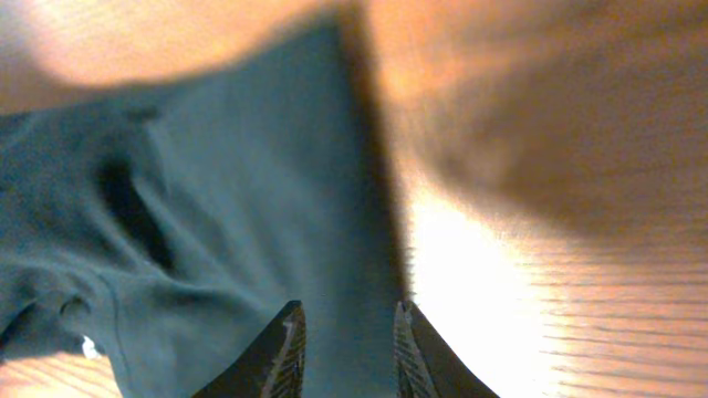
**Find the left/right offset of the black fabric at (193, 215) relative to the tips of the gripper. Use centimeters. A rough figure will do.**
The side offset from the fingertips to the black fabric at (193, 215) works out to 9 centimeters left.

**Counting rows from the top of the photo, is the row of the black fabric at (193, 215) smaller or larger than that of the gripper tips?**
The row number is smaller for the black fabric at (193, 215).

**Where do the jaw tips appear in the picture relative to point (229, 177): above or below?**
The jaw tips appear below point (229, 177) in the picture.

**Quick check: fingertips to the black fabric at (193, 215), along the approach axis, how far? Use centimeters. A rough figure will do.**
Depth-wise, along the approach, the black fabric at (193, 215) lies in front of the fingers by 11 centimeters.

